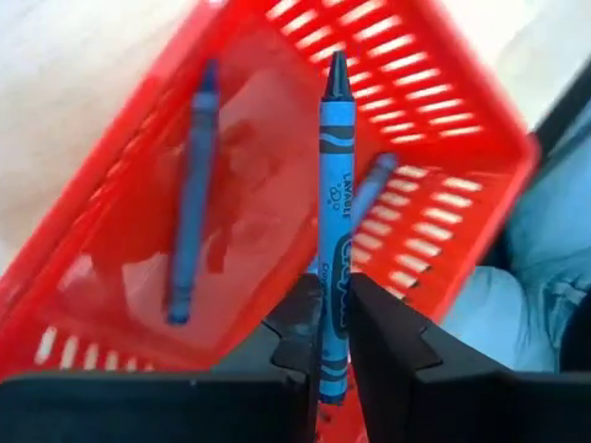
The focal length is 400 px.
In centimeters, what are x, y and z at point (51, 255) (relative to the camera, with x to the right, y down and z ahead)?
(-4.9, 0.7, 8.0)

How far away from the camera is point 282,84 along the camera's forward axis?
5.84 inches

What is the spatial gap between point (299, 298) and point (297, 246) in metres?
0.080

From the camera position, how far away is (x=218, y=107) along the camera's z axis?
0.456ft

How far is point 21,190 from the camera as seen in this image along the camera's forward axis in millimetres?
122

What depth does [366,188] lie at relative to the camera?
0.165 metres

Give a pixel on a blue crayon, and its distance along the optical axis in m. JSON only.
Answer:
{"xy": [330, 185], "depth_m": 0.092}

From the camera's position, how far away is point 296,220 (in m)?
0.164

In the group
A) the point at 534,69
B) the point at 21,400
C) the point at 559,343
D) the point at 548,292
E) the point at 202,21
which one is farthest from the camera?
the point at 548,292

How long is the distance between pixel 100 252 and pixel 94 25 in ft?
0.234

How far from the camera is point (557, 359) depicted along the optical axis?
0.338m

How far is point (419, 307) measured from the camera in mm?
135

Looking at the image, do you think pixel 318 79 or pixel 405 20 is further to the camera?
pixel 318 79

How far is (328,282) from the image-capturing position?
95 mm

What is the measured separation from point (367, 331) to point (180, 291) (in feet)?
0.268

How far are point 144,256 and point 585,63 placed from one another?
0.841ft

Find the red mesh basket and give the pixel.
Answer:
[434,209]

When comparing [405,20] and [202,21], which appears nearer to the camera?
[202,21]

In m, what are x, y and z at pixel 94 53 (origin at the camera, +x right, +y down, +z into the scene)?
(-0.062, -0.052, 0.123)
